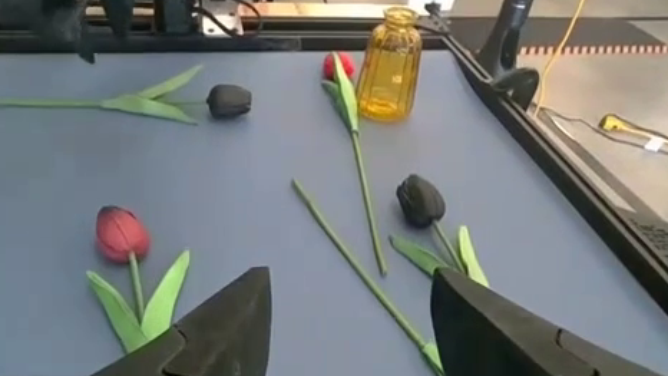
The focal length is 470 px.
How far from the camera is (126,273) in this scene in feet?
1.079

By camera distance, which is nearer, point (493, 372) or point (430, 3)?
point (493, 372)

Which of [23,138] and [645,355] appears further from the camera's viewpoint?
[23,138]

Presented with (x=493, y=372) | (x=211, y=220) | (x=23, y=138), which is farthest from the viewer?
(x=23, y=138)

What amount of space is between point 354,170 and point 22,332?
0.302 m

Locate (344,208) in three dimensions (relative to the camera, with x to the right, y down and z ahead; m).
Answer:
(0.009, 0.019, 0.413)

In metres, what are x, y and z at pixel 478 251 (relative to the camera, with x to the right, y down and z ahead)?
(0.120, 0.054, 0.392)

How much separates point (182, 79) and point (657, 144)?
8.419 ft

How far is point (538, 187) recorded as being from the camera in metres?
0.473

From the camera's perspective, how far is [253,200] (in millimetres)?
406

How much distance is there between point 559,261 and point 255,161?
0.934 ft

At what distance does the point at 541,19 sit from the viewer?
3498mm

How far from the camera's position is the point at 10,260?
32.4 centimetres

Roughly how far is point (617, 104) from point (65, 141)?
114.83 inches

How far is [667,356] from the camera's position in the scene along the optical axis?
1.101ft

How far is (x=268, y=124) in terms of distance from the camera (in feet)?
1.646

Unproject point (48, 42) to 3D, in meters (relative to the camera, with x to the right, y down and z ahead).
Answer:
(-0.349, -0.178, 0.553)

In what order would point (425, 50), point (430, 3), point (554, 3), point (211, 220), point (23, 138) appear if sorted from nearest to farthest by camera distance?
point (211, 220) < point (23, 138) < point (425, 50) < point (430, 3) < point (554, 3)

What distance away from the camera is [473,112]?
0.573 m

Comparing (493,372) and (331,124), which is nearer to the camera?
(493,372)

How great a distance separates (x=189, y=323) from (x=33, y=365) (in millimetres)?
266

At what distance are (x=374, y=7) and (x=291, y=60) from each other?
24.6 centimetres

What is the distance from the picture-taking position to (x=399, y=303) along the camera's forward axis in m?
0.341
